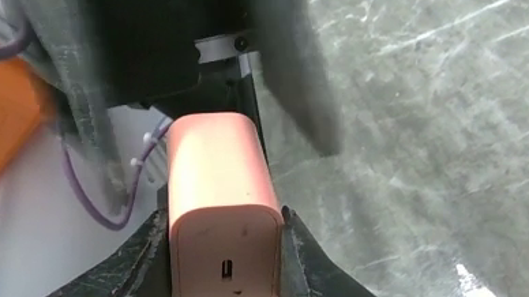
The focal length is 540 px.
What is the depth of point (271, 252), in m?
0.127
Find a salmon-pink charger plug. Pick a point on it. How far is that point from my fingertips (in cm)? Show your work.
Where the fingertips would meet: at (226, 223), depth ~ 14.9 cm
Salmon-pink charger plug: at (225, 214), depth ~ 12.1 cm
Forward = object depth - fingertip depth = 12.1 - 14.9 = -2.8 cm
Right of the fingertips ~ 0.1 cm
Down from the fingertips ~ -0.5 cm
Distance = sqrt(forward**2 + right**2 + down**2) = sqrt((-2.8)**2 + 0.1**2 + (-0.5)**2) = 2.8 cm
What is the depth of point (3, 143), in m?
0.842
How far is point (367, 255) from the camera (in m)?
0.329
